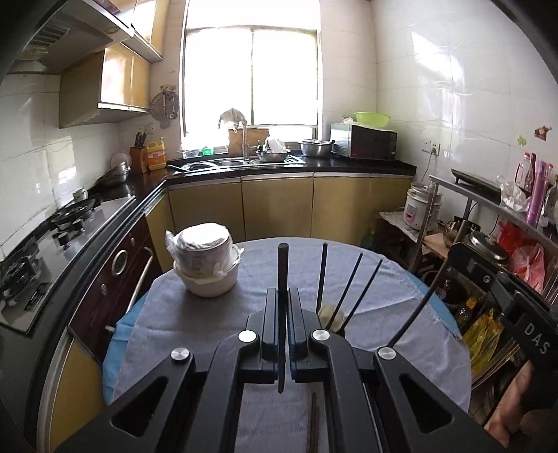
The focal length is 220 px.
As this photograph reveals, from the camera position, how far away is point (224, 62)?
1230 mm

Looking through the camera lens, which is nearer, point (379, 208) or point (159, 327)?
point (159, 327)

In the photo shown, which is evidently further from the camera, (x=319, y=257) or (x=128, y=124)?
(x=128, y=124)

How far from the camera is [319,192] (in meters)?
1.269

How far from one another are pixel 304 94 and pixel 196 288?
5.654ft

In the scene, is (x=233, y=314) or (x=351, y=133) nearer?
(x=233, y=314)

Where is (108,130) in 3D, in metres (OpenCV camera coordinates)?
(-1.258, -0.805, 1.058)

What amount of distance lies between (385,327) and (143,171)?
1687 millimetres

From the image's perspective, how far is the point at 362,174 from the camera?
1273mm

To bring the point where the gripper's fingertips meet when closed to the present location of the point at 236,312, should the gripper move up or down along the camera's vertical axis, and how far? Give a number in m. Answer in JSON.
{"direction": "down", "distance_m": 0.141}

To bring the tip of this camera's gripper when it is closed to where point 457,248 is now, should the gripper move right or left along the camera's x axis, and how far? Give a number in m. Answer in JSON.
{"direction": "right", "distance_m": 0.128}

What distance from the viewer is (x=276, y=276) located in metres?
0.608

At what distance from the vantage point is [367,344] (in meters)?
0.396

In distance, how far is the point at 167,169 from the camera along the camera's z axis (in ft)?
4.310

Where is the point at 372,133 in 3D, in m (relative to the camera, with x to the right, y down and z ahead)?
(0.685, -0.767, 1.312)

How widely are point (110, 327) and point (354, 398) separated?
59.0 centimetres

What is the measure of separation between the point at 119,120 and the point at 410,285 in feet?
6.446

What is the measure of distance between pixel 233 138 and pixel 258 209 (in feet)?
2.195

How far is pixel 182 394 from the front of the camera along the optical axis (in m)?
0.052

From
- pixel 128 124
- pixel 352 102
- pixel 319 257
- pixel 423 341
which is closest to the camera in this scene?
pixel 423 341

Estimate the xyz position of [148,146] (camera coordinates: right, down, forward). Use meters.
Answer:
(-0.980, -0.696, 1.288)

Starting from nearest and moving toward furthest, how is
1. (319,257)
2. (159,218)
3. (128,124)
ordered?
(319,257) → (159,218) → (128,124)

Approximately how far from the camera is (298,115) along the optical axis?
1.583 metres

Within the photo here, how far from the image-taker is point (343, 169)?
124.1 cm

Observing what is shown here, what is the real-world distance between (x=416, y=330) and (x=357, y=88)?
193.6 cm

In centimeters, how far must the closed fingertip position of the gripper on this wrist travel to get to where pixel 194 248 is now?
37.5

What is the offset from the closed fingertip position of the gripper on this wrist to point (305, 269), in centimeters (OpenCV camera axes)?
(8.1, 5.5, 50.7)
